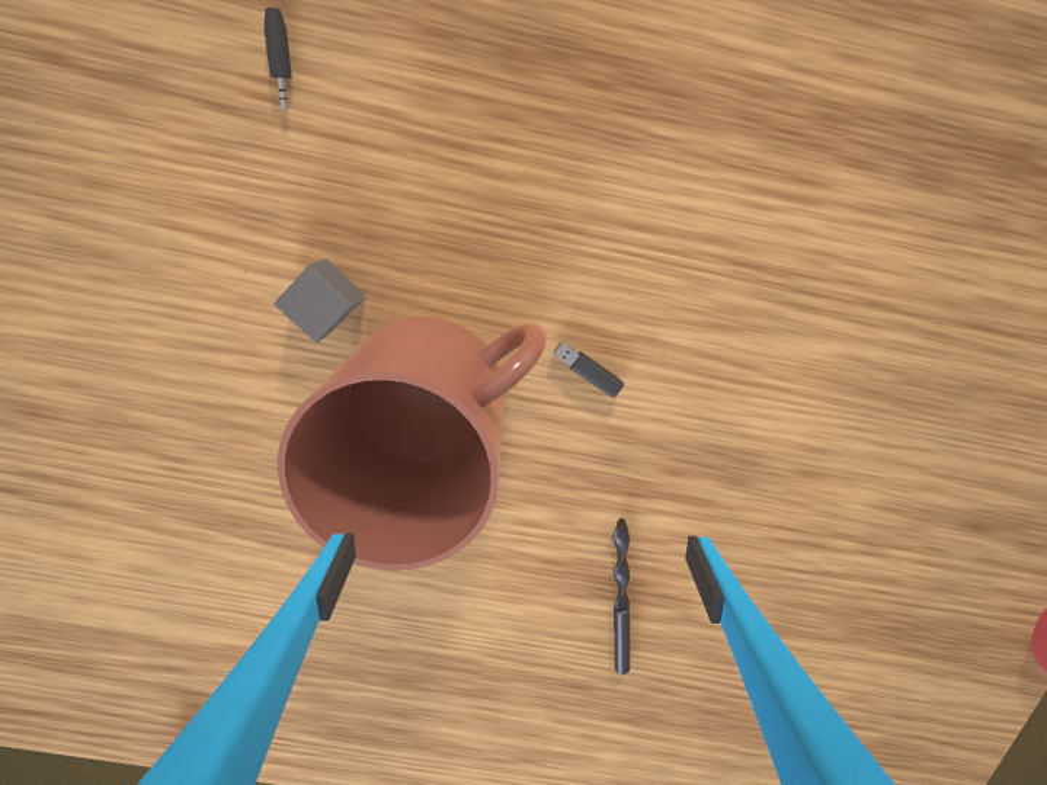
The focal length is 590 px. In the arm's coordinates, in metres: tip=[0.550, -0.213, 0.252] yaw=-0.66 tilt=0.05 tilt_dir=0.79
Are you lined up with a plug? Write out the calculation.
Plug: pixel (589, 369)
Going straight down, the gripper lands at: (520, 368)
Error right in the image ≈ 0.038 m
Error up in the image ≈ 0.002 m
Image right, in the arm's axes = (cos(yaw), sin(yaw)) = (cos(-0.66), sin(-0.66)) = (0.790, -0.613)
Image up, in the arm's axes = (-sin(yaw), cos(yaw)) = (0.613, 0.790)
Move = error right × image right + error up × image up = 0.038 × (0.790, -0.613) + 0.002 × (0.613, 0.790) = (0.031, -0.022) m
Target = tip + move = (0.550, -0.213) + (0.031, -0.022) = (0.581, -0.235) m
Length of the move = √(0.031² + (-0.022)²) = 0.038 m
Lined up (within 0.02 m)? 0.038 ≥ 0.02, so no
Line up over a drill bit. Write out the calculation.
Drill bit: pixel (621, 599)
Going straight down, the gripper lands at: (520, 368)
Error right in the image ≈ 0.064 m
Error up in the image ≈ -0.151 m
Image right, in the arm's axes = (cos(yaw), sin(yaw)) = (cos(-0.66), sin(-0.66)) = (0.790, -0.613)
Image up, in the arm's axes = (-sin(yaw), cos(yaw)) = (0.613, 0.790)
Move = error right × image right + error up × image up = 0.064 × (0.790, -0.613) + (-0.151) × (0.613, 0.790) = (-0.042, -0.159) m
Target = tip + move = (0.550, -0.213) + (-0.042, -0.159) = (0.508, -0.372) m
Length of the move = √((-0.042)² + (-0.159)²) = 0.164 m
Lined up before the move (within 0.02 m)? 0.164 ≥ 0.02, so no
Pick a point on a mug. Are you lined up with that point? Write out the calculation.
Mug: pixel (404, 441)
Going straight down, the gripper lands at: (520, 368)
Error right in the image ≈ -0.067 m
Error up in the image ≈ -0.044 m
Image right, in the arm's axes = (cos(yaw), sin(yaw)) = (cos(-0.66), sin(-0.66)) = (0.790, -0.613)
Image up, in the arm's axes = (-sin(yaw), cos(yaw)) = (0.613, 0.790)
Move = error right × image right + error up × image up = -0.067 × (0.790, -0.613) + (-0.044) × (0.613, 0.790) = (-0.080, 0.006) m
Target = tip + move = (0.550, -0.213) + (-0.080, 0.006) = (0.470, -0.207) m
Length of the move = √((-0.080)² + 0.006²) = 0.080 m
Lined up (within 0.02 m)? 0.080 ≥ 0.02, so no
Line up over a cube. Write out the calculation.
Cube: pixel (319, 300)
Going straight down, the gripper lands at: (520, 368)
Error right in the image ≈ -0.100 m
Error up in the image ≈ 0.043 m
Image right, in the arm's axes = (cos(yaw), sin(yaw)) = (cos(-0.66), sin(-0.66)) = (0.790, -0.613)
Image up, in the arm's axes = (-sin(yaw), cos(yaw)) = (0.613, 0.790)
Move = error right × image right + error up × image up = -0.100 × (0.790, -0.613) + 0.043 × (0.613, 0.790) = (-0.053, 0.095) m
Target = tip + move = (0.550, -0.213) + (-0.053, 0.095) = (0.497, -0.118) m
Length of the move = √((-0.053)² + 0.095²) = 0.109 m
Lined up before the move (within 0.02 m)? 0.109 ≥ 0.02, so no
